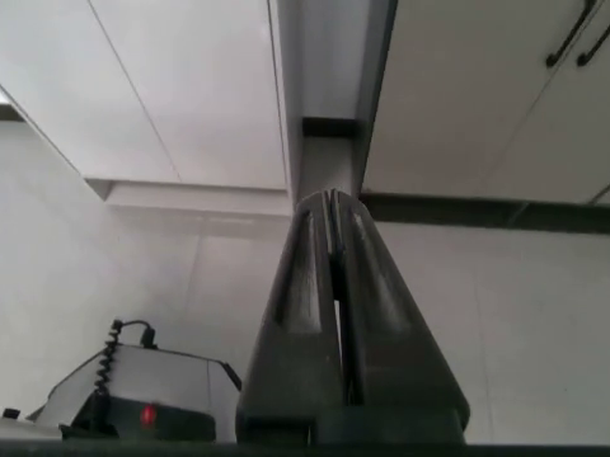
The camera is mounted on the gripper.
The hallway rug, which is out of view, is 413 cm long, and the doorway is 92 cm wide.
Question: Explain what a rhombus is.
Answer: A rhombus is a flat four-sided shape whose sides are all the same length.

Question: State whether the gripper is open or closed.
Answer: The gripper is closed, or very nearly so, with its two fingers together.

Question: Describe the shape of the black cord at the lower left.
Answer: Coiled, like a spring

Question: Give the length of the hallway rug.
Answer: 413 cm

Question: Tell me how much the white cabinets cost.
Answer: I can't tell what the cabinets cost from a photo.

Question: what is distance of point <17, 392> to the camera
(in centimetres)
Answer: 105.0

